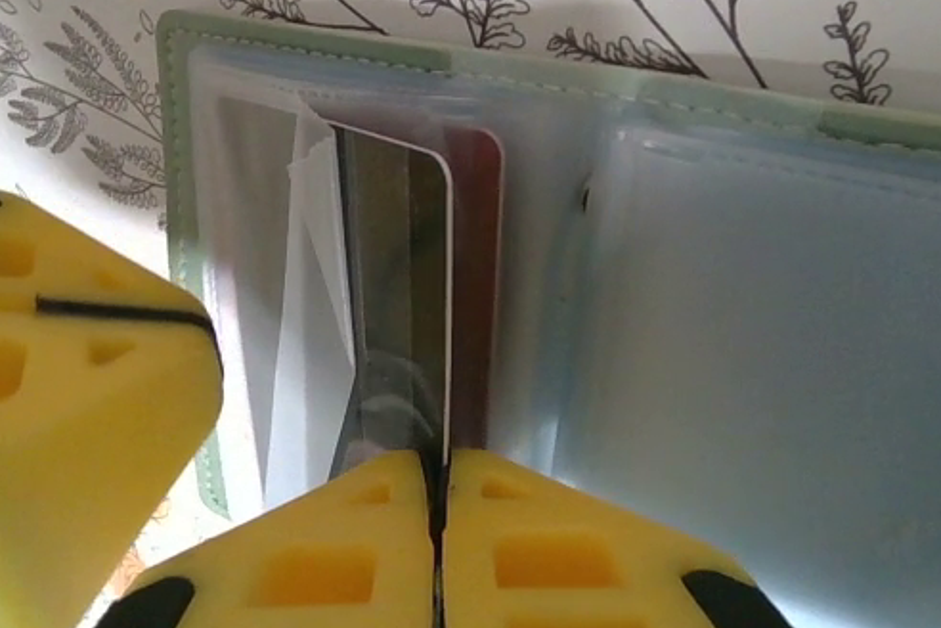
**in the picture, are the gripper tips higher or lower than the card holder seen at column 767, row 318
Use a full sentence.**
The gripper tips are lower in the picture.

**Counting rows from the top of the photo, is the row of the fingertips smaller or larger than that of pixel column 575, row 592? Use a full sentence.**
The row number is smaller for the fingertips.

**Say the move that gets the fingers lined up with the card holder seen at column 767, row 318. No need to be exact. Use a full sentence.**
Depth aside, aligning with the card holder seen at column 767, row 318 needs a move of 37 millimeters to the right and 25 millimeters up.

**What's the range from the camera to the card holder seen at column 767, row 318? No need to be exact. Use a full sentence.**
Looking through the camera, the card holder seen at column 767, row 318 is about 84 millimeters away.

